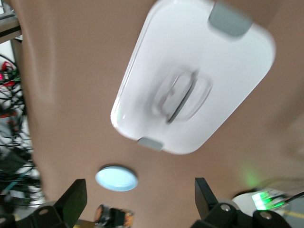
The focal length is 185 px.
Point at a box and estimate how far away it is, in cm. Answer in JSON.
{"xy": [223, 71], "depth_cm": 33.3}
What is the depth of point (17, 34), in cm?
45.1
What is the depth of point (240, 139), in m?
0.647
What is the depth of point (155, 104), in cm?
39.1
